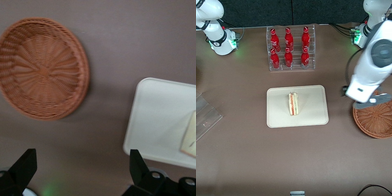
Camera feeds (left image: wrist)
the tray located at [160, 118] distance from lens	494 mm
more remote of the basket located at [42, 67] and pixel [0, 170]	pixel [0, 170]
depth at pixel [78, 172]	586 mm
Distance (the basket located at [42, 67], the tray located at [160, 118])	402 mm
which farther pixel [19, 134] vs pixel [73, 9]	pixel [19, 134]
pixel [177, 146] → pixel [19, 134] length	551 mm
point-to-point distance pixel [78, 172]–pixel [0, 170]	333 mm
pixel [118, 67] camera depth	475 mm
